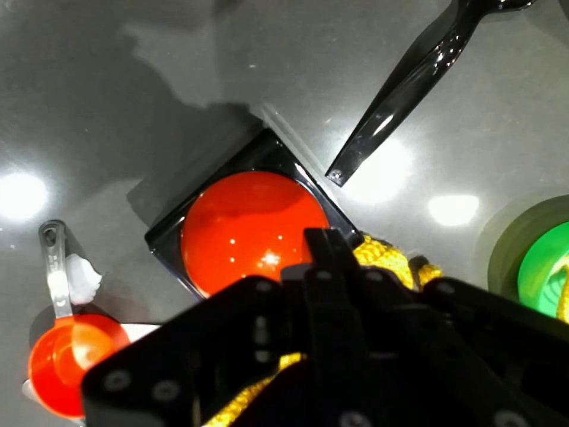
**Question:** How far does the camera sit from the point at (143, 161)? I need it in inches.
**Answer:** around 13 in

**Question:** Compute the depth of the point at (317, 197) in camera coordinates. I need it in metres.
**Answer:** around 0.27 m

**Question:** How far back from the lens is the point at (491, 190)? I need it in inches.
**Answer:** around 14 in

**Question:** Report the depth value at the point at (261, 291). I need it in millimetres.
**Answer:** around 116 mm

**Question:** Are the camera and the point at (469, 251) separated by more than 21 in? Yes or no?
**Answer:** no

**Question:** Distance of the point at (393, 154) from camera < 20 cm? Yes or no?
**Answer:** no

